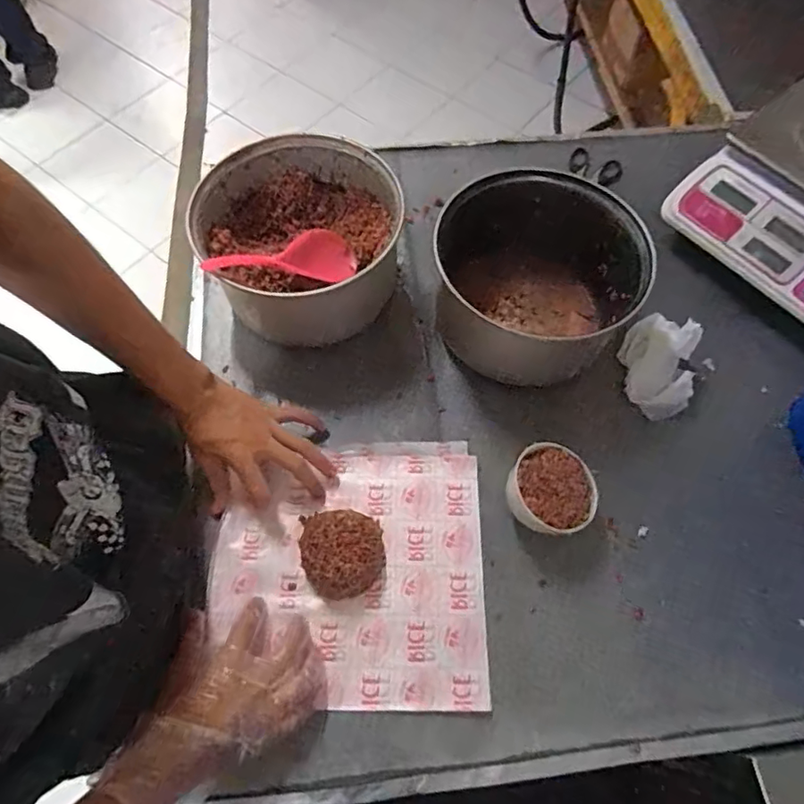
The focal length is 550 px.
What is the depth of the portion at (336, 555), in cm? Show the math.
Edges: (341, 510), (341, 600)
True span: about 9.0 cm
Span in the image = 600 - 510 = 90 px
Depth = focal length * true span / span in the image = 550 * 9.0 / 90 = 55.0 cm
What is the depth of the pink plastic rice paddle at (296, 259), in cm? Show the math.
Edges: (201, 262), (353, 277)
True span: about 16.8 cm
Span in the image = sqrt((353 - 201)^2 + (277 - 262)^2) = 153 px
Depth = focal length * true span / span in the image = 550 * 16.8 / 153 = 60.4 cm
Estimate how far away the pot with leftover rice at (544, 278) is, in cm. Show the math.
Edges: (435, 265), (657, 265)
True span: about 25.7 cm
Span in the image = 657 - 435 = 222 px
Depth = focal length * true span / span in the image = 550 * 25.7 / 222 = 63.7 cm
